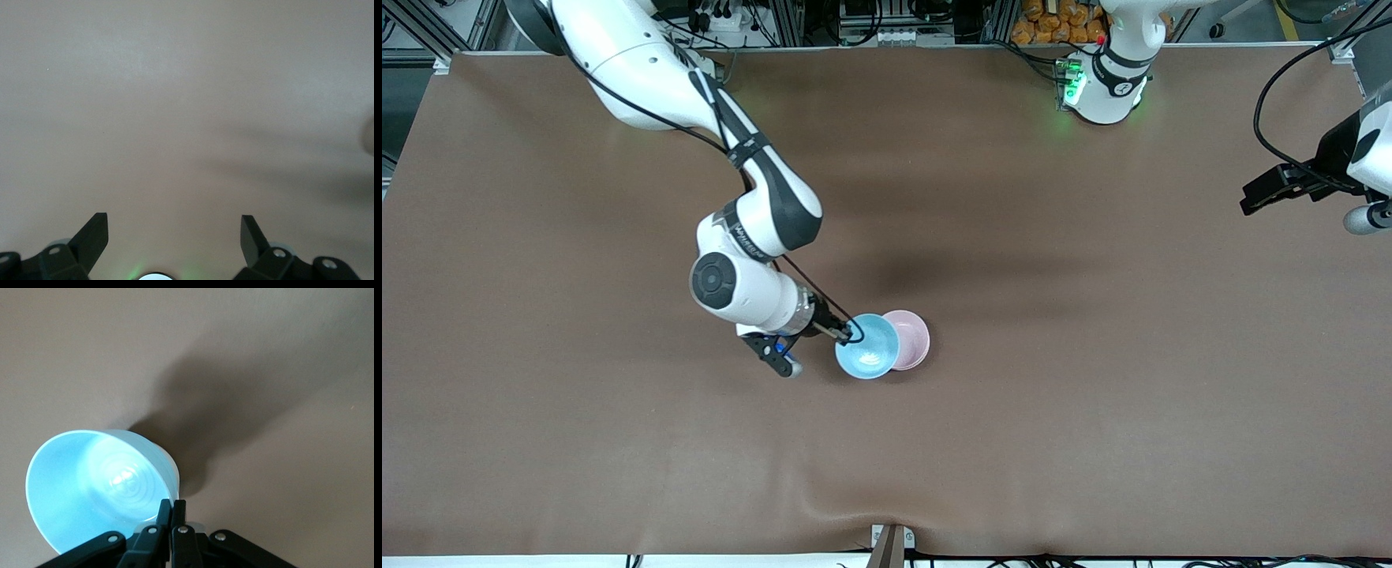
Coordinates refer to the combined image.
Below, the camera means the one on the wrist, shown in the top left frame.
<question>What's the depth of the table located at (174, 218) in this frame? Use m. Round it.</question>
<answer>Its depth is about 0.64 m.</answer>
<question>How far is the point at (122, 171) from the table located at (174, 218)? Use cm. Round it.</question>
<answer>approx 20 cm</answer>
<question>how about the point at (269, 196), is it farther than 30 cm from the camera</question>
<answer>yes</answer>
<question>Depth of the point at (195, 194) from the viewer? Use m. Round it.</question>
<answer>Its depth is about 0.62 m.</answer>
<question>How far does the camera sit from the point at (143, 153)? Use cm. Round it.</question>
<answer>It's about 60 cm away.</answer>
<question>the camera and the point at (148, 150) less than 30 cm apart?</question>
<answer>no</answer>
